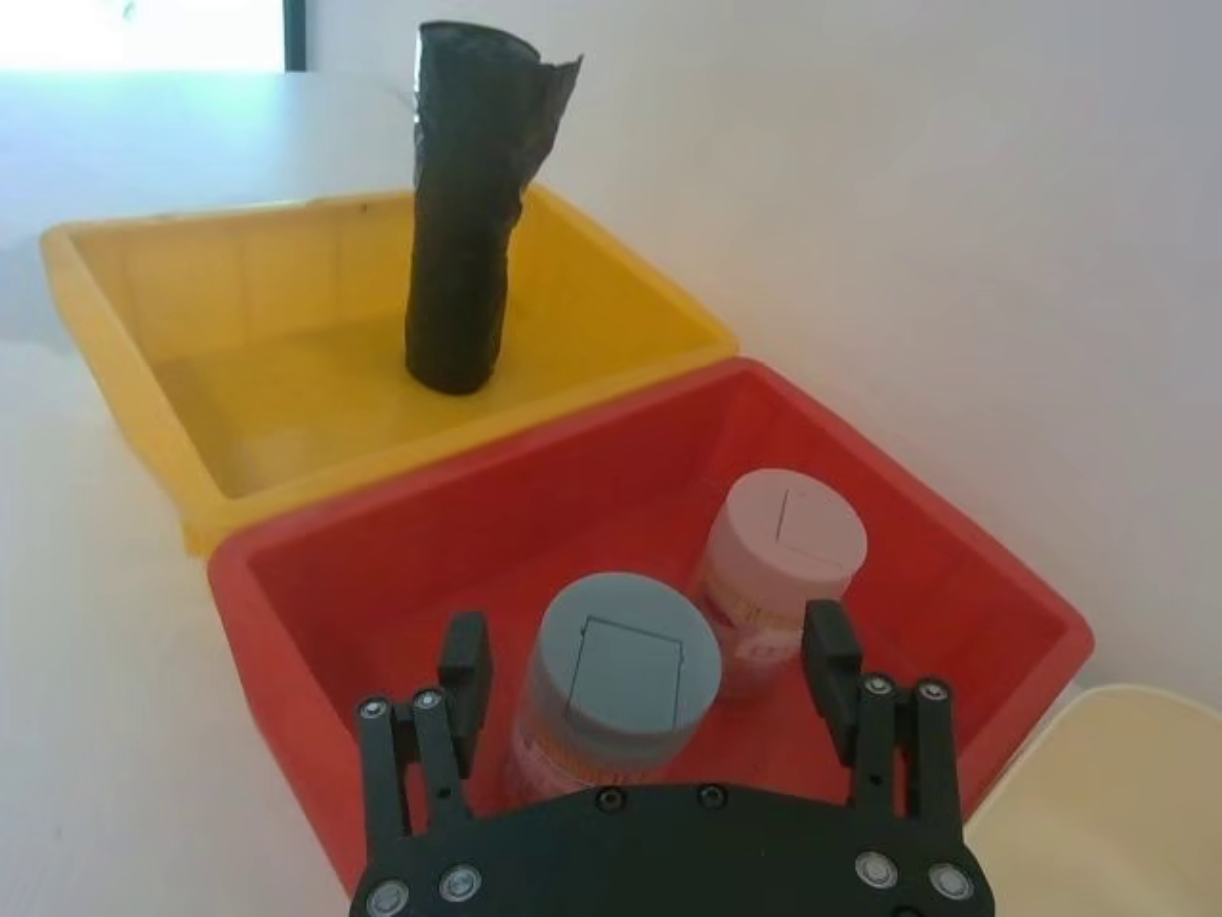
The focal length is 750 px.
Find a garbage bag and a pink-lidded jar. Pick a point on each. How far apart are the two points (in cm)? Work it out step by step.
Garbage bag: pixel (474, 199), depth ≈ 30.6 cm
Pink-lidded jar: pixel (779, 558), depth ≈ 23.3 cm
Difference in the image plane ≈ 17.5 cm
Depth difference = 30.6 − 23.3 = 7.3 cm
Straight-line distance = √(difference in the image plane² + depth difference²) = √(17.5² + 7.3²) = 19.0 cm
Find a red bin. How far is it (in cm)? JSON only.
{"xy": [380, 575], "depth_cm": 24.9}
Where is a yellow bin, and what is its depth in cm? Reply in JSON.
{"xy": [132, 362], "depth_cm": 24.9}
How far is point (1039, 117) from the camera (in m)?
0.282
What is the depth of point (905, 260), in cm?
33.8
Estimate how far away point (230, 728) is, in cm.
23.4
